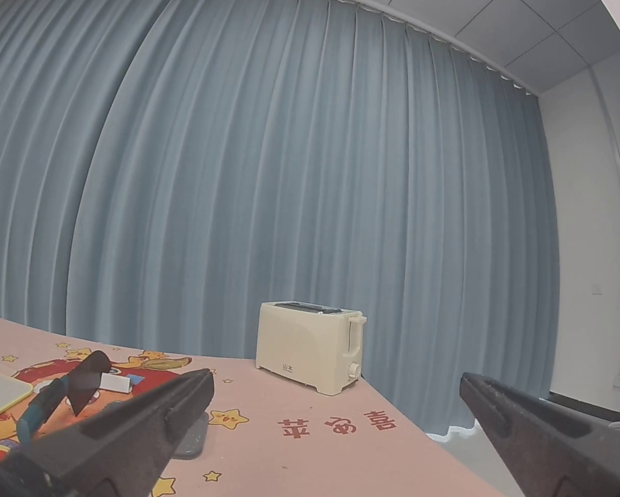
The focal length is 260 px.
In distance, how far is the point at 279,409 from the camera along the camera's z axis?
411 millimetres

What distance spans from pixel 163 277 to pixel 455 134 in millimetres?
1833

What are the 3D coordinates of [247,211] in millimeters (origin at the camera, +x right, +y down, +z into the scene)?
(-283, -164, 1172)

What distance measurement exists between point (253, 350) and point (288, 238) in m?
0.525

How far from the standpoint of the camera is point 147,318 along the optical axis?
41.41 inches

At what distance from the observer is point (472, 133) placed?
1503mm

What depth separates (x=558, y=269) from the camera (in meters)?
1.629

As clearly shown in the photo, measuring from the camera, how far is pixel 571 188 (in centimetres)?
153.0

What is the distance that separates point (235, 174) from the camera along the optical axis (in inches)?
46.15

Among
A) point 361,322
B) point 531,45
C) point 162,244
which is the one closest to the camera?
point 361,322

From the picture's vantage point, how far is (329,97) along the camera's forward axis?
1295 mm

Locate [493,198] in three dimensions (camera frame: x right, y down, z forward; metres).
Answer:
(1.214, -0.338, 1.494)

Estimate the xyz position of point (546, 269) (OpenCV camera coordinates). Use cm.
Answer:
(185.5, 17.6, 159.2)

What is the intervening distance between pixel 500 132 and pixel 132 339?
2.621 m

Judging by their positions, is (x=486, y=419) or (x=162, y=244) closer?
(x=486, y=419)

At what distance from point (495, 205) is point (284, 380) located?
170.6 cm

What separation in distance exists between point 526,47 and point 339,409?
2.732m

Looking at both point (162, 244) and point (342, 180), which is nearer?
point (162, 244)

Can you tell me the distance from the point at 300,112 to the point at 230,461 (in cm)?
137.1

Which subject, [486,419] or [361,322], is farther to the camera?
[361,322]

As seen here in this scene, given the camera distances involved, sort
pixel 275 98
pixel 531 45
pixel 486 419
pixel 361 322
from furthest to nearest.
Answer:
pixel 531 45 → pixel 275 98 → pixel 361 322 → pixel 486 419

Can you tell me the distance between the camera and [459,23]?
55.32 inches

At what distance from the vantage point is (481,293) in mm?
1428
